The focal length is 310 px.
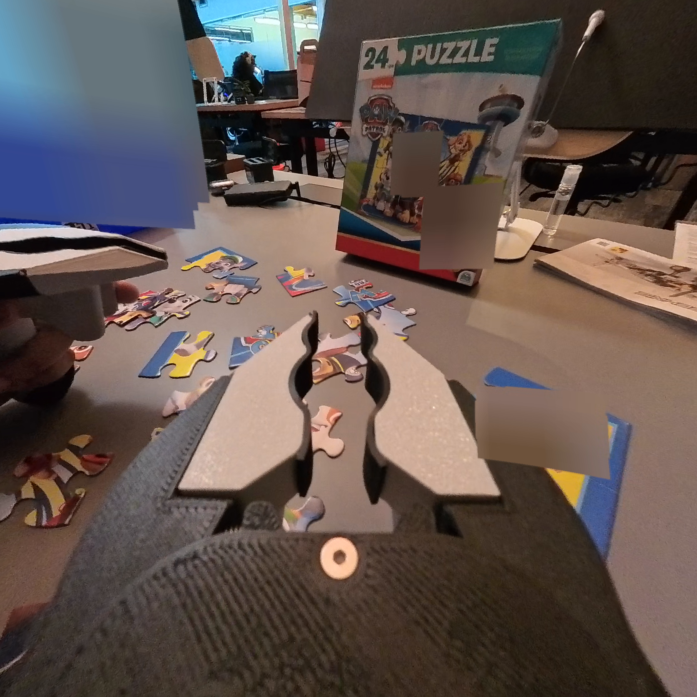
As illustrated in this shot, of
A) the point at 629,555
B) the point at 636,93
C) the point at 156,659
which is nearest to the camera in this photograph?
the point at 156,659

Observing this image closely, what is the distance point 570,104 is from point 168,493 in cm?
41.9

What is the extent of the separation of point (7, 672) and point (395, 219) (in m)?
0.413

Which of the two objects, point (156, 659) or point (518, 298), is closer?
point (156, 659)

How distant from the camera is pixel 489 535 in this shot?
0.058m

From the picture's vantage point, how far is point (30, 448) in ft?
0.677

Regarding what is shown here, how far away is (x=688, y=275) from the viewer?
34.3 centimetres

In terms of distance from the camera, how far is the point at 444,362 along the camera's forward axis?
0.263 metres

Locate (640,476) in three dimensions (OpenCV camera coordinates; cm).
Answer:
(17.0, 7.4, 18.7)

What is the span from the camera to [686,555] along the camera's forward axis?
6.19 inches

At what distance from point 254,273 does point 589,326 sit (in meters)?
0.367

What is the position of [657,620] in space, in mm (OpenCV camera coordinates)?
(133, 117, 139)

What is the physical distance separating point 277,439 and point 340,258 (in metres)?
0.373

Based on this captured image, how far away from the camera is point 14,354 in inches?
7.69

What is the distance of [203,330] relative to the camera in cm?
30.3

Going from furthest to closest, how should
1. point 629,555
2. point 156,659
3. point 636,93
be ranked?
1. point 636,93
2. point 629,555
3. point 156,659

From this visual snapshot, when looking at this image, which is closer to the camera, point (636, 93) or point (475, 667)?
point (475, 667)

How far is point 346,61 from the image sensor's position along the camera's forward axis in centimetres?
40.3

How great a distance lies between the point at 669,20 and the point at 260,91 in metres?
4.275

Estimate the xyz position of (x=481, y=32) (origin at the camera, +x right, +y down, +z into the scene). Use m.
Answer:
(0.112, -0.270, 0.262)

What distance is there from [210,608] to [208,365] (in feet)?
0.802

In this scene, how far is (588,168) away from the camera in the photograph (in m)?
1.611

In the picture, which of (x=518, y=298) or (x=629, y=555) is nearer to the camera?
(x=629, y=555)
